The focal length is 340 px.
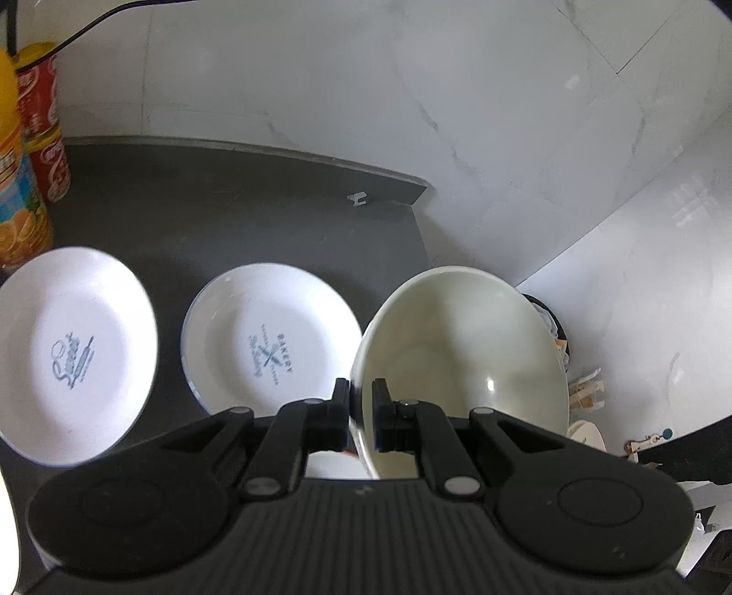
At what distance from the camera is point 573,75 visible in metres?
0.323

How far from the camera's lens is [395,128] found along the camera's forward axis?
402 millimetres

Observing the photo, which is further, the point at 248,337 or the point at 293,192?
the point at 293,192

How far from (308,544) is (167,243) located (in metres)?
0.364

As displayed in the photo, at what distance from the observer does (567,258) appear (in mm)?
796

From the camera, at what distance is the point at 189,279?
32.0 centimetres

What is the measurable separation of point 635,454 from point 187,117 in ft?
3.443

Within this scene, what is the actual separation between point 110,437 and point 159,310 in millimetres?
136

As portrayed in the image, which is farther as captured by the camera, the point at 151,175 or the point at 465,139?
the point at 465,139

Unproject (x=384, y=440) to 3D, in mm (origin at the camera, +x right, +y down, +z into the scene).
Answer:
(7, 42, 102)

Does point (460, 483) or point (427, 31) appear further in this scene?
point (427, 31)

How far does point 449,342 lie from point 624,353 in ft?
2.361

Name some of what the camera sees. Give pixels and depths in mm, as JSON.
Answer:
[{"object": "cream bowl", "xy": [462, 357], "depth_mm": 218}, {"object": "dark bench", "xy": [256, 219], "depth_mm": 390}]

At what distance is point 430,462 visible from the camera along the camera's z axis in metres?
0.069

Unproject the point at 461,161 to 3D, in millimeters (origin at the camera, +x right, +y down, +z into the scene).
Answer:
(153, -224, 474)

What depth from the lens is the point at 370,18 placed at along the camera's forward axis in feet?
0.835

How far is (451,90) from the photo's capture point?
354 millimetres

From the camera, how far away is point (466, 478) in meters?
0.062
